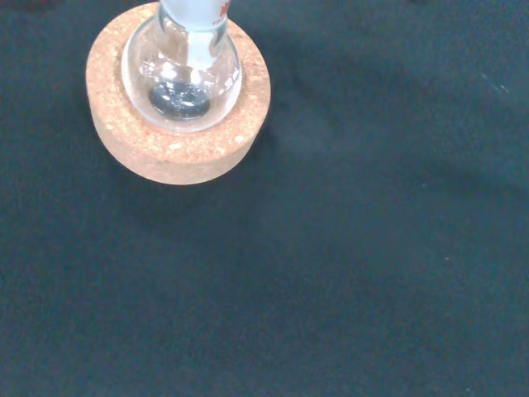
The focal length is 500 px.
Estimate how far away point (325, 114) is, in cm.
26.3
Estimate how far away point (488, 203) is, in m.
0.271
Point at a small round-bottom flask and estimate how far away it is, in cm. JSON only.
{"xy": [180, 64], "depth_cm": 19.5}
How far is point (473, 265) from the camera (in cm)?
25.7
